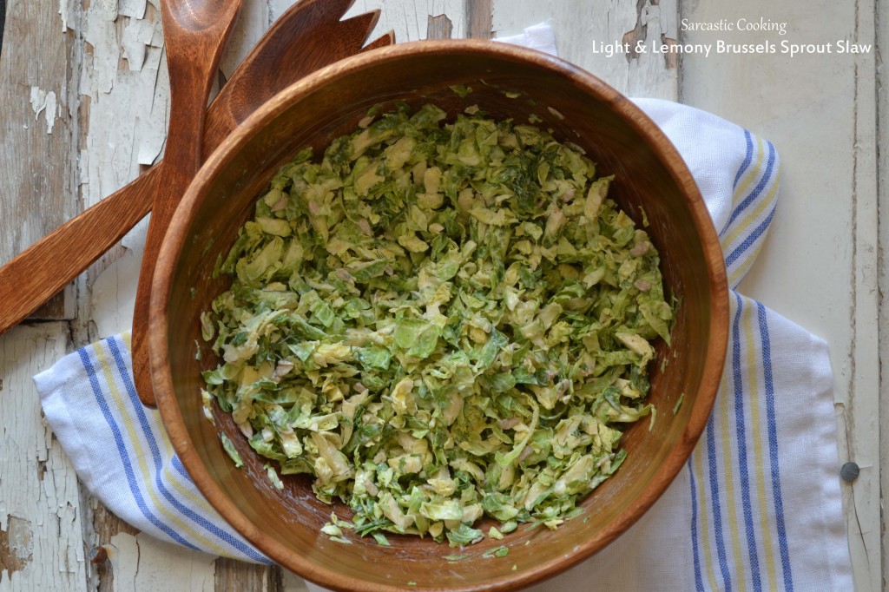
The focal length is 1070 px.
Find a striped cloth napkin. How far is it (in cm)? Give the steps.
Pixel: (694, 522)
Edges: (72, 454), (831, 411)
Apparent size = sqrt((831 - 72)**2 + (454 - 411)**2) = 760 px
Physical size ~ 39.6 cm
Distance = focal length * physical size / apparent size = 1070 * 39.6 / 760 = 55.8 cm
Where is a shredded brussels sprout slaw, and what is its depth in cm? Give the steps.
Pixel: (440, 325)
Edges: (206, 332), (671, 318)
Apparent size = sqrt((671 - 206)**2 + (332 - 318)**2) = 465 px
Physical size ~ 22.8 cm
Distance = focal length * physical size / apparent size = 1070 * 22.8 / 465 = 52.5 cm
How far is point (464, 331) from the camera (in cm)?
52.4
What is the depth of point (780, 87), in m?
0.571
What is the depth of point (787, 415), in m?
0.557
